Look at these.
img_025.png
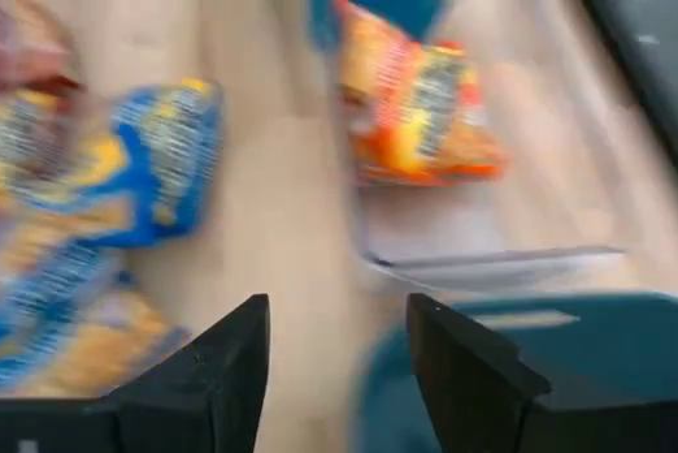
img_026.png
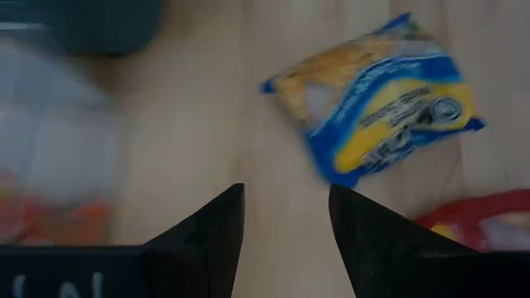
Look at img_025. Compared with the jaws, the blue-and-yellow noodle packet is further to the left in the image.
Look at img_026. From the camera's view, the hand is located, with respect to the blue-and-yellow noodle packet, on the left.
